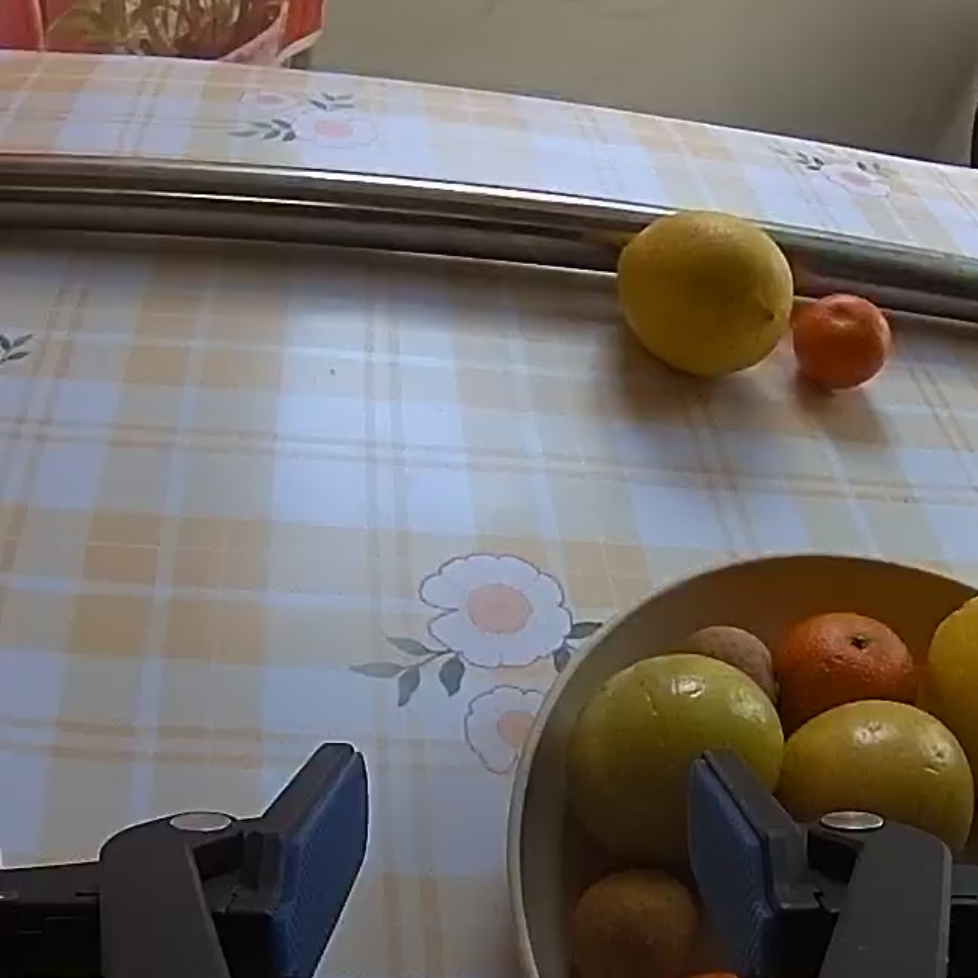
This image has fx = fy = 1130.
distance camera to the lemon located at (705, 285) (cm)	35.9
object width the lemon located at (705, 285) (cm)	5.9
